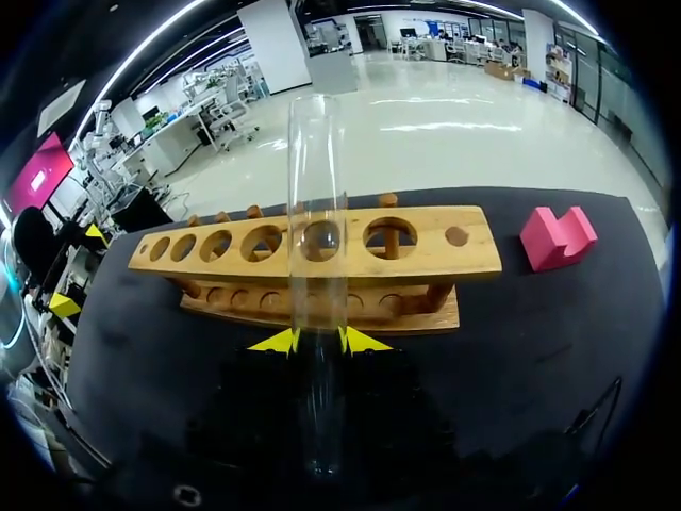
<question>Is the distance from the camera to the spot at (233, 120) smaller than the distance from the camera to the spot at (275, 290)?</question>
<answer>no</answer>
<question>How far apart are the spot at (275, 290) and the spot at (233, 120) in real space, point to point?</question>
<answer>2.97 m</answer>
<question>Measure the spot at (417, 109) to the spot at (389, 125), straight line.</question>
<answer>0.60 m</answer>
